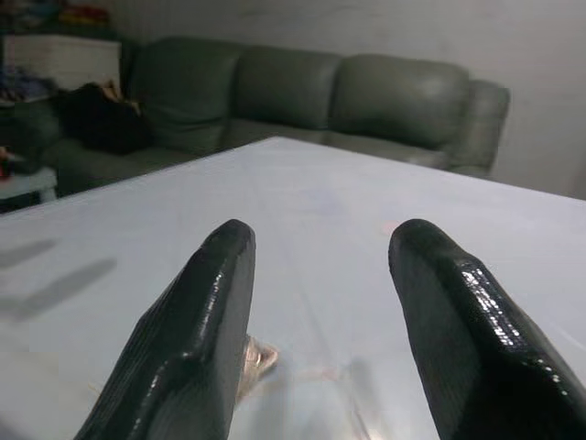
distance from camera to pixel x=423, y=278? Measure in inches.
Roughly 3.1 in from the viewpoint.
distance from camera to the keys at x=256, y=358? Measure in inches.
About 9.6 in.
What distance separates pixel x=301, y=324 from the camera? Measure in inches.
Looks like 11.2 in.
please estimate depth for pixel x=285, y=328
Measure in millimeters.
About 277 mm from the camera.
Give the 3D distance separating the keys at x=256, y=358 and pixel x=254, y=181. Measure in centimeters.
It's about 38.7 cm.
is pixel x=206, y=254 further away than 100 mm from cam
no
